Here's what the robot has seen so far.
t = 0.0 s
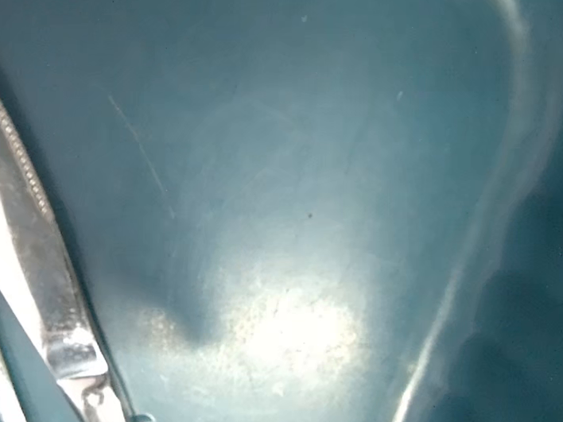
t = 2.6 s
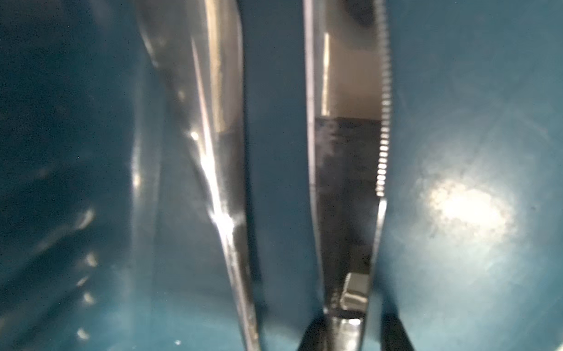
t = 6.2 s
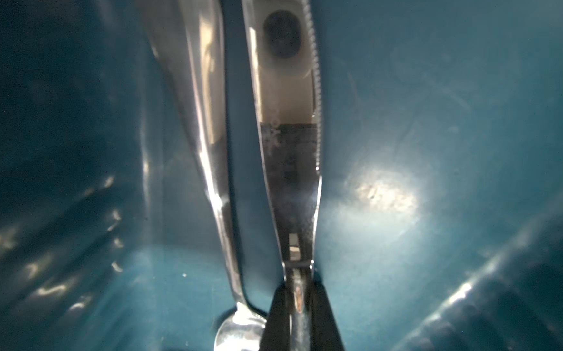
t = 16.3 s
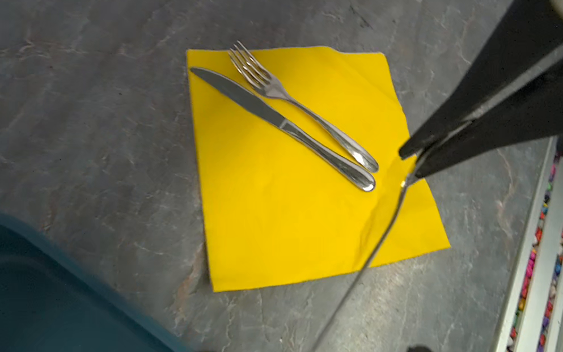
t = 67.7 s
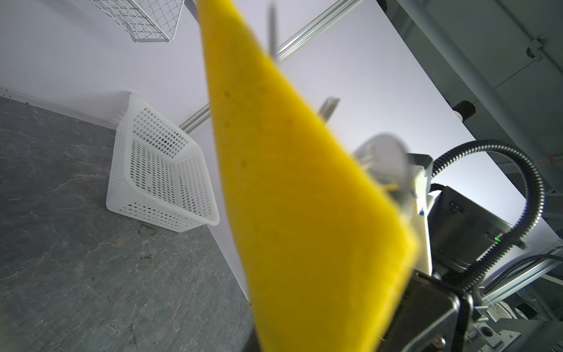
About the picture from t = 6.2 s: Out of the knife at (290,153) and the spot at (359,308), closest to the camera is the knife at (290,153).
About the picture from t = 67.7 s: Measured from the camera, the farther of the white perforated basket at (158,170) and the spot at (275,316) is the white perforated basket at (158,170).
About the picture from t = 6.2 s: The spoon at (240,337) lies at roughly 4.3 inches from the camera.
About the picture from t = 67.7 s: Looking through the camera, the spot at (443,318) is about 4.3 inches away.
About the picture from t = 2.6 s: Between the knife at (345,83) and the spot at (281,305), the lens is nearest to the knife at (345,83).
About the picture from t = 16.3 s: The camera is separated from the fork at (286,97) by 13.6 inches.
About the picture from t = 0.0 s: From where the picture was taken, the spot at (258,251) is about 4.5 inches away.
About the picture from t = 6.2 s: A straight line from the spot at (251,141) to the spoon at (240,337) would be 3.8 inches long.
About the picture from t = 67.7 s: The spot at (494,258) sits 6.4 inches from the camera.
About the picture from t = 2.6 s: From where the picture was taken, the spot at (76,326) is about 3.8 inches away.
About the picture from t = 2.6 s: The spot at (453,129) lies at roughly 2.4 inches from the camera.
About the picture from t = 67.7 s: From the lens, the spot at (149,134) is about 24.1 inches away.
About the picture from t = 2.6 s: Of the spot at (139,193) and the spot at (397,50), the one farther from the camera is the spot at (139,193).
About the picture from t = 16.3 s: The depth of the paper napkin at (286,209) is 12.6 inches.
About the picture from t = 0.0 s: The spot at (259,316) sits 4.7 inches from the camera.
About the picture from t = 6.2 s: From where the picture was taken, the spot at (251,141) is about 2.5 inches away.
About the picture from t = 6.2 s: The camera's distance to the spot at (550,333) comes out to 2.6 inches.
